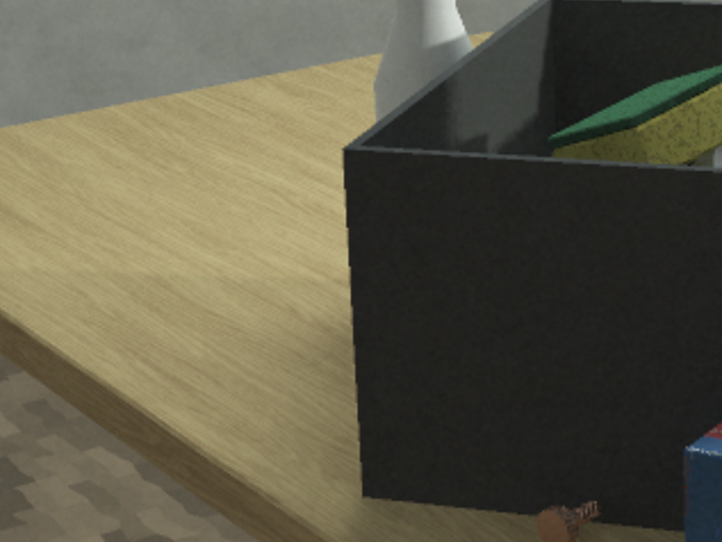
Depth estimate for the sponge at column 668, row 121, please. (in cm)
123.2 cm
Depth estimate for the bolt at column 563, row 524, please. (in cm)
114.7 cm
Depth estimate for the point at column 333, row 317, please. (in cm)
145.4 cm
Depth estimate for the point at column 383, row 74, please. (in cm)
137.8 cm
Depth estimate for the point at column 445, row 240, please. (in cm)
116.1 cm
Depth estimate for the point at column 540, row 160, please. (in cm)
113.2 cm
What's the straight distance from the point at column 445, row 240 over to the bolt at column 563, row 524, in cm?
13.6 cm
